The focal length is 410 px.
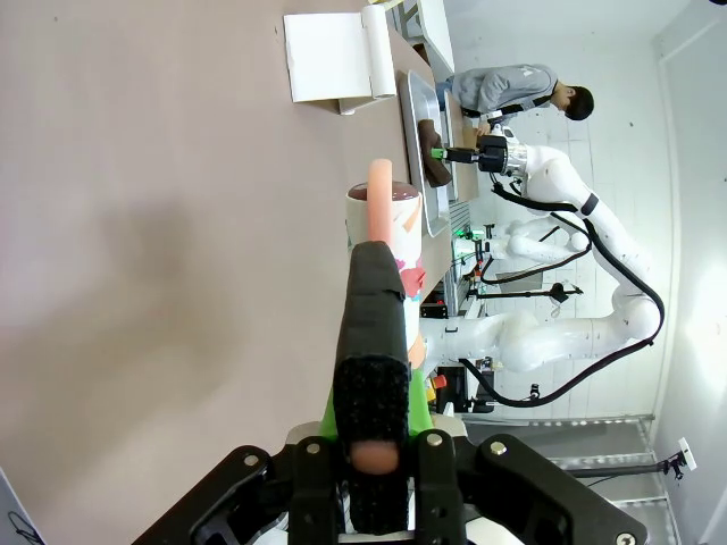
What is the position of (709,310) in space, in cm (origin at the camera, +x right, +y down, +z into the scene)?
(285.6, 14.4, 263.4)

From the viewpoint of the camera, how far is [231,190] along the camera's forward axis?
305 mm

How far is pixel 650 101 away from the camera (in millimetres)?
3041

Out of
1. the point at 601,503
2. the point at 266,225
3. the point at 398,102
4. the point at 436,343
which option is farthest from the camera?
the point at 436,343

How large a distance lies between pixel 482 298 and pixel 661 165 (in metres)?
2.420

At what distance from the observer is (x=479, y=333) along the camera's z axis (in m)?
1.098

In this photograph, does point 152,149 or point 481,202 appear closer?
point 152,149

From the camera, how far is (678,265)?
3.310 m

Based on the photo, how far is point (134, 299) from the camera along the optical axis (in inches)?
8.56

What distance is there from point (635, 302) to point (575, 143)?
10.850 ft

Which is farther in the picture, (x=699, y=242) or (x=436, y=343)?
(x=699, y=242)

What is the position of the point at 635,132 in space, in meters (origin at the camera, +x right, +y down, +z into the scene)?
(2.565, -1.567, 3.199)

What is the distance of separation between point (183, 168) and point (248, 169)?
77 millimetres

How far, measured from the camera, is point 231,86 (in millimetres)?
296

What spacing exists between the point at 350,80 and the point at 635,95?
13.468 feet

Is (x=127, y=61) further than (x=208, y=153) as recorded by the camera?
No

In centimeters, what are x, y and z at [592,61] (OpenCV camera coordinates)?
(215.6, -226.3, 315.4)

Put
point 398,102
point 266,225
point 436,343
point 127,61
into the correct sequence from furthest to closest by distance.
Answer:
1. point 436,343
2. point 398,102
3. point 266,225
4. point 127,61

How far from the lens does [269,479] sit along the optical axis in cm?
9.9

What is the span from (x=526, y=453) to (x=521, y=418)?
4802 millimetres

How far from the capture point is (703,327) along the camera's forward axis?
8.950ft

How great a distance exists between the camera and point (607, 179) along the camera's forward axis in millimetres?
3444

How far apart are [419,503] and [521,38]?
4410 millimetres
